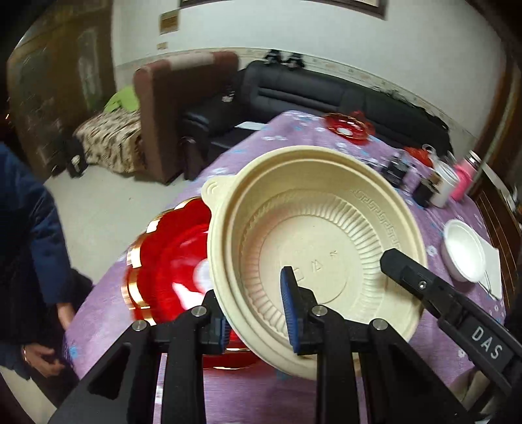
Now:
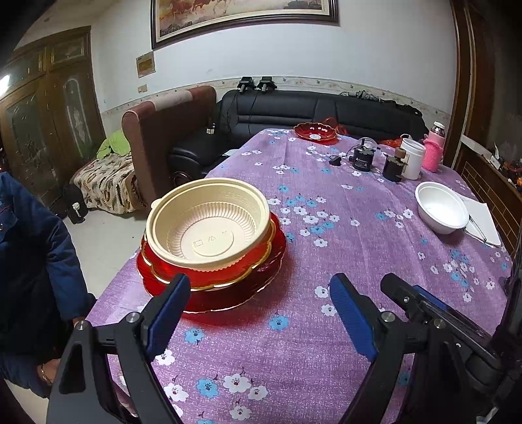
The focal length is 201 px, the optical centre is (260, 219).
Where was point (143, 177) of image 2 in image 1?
[148, 139]
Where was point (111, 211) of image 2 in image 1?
[111, 168]
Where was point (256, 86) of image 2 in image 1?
[283, 61]
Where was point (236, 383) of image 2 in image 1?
out of view
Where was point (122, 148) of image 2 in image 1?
[131, 104]
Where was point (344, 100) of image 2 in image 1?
[374, 96]
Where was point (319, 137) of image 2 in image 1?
[349, 133]
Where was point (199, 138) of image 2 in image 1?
[214, 104]
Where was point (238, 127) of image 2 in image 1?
[258, 99]
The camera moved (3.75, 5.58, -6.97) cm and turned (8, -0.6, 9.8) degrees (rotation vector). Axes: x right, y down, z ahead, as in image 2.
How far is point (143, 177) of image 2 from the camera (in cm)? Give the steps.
In image 1: (148, 139)
Lens distortion: too large to triangulate
Depth by eye ≈ 124.7 cm
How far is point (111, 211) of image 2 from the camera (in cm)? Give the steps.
In image 1: (111, 168)
Lens distortion: too large to triangulate
Depth by eye ≈ 157.3 cm
